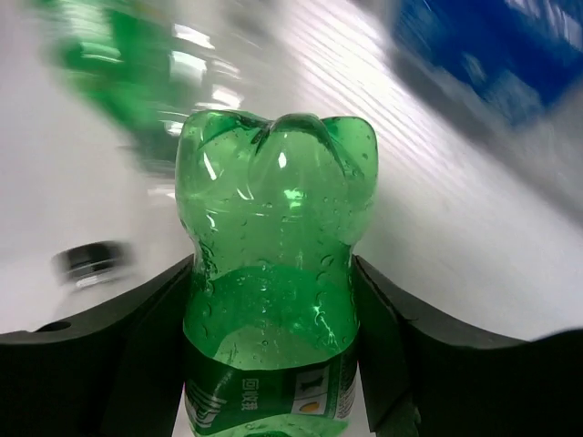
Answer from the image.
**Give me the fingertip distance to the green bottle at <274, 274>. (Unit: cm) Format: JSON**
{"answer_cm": 5.0}

